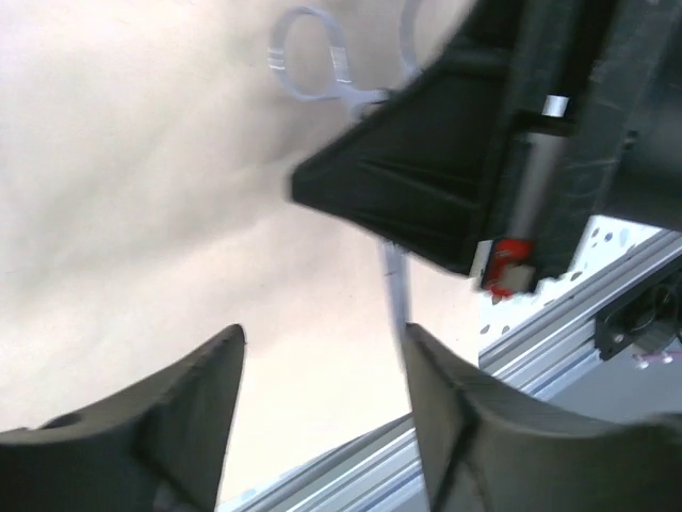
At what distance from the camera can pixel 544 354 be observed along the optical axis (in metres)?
0.388

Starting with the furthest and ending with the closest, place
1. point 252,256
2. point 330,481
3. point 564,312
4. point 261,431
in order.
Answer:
point 564,312, point 330,481, point 261,431, point 252,256

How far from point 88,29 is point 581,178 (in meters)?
0.171

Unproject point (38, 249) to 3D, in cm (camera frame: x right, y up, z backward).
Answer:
(-13.0, 0.4, -17.3)

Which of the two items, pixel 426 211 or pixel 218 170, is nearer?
pixel 426 211

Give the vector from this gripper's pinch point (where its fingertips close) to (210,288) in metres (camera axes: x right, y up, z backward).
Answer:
(-0.063, 0.009, -0.066)

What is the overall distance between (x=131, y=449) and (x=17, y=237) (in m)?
0.148

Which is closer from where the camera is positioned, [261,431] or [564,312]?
[261,431]

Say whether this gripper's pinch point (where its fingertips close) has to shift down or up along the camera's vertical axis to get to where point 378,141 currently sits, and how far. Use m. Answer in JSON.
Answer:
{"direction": "up", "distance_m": 0.063}

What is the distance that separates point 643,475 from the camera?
0.038 meters

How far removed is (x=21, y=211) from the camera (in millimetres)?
165

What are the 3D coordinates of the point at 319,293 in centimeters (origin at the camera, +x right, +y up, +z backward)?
(-1.7, -2.0, -24.5)

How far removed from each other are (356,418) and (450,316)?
10.3 cm

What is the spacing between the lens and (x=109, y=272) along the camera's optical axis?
19.0 cm

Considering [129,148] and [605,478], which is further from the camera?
[129,148]

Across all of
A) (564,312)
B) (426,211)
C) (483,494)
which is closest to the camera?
(483,494)

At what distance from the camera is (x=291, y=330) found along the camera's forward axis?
0.249 metres

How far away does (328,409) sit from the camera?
29.2 centimetres

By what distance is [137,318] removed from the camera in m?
0.205

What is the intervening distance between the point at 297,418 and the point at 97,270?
0.531 feet

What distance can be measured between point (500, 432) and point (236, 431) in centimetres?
23.9

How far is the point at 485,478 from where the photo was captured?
0.224ft

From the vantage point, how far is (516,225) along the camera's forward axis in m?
0.111

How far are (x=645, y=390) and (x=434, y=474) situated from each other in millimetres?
561

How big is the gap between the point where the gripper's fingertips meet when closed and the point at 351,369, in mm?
146

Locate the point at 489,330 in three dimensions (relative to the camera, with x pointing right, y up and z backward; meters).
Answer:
(0.115, -0.057, -0.336)

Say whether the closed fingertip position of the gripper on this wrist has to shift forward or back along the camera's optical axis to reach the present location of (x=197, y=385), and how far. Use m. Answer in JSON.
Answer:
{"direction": "back", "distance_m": 0.051}
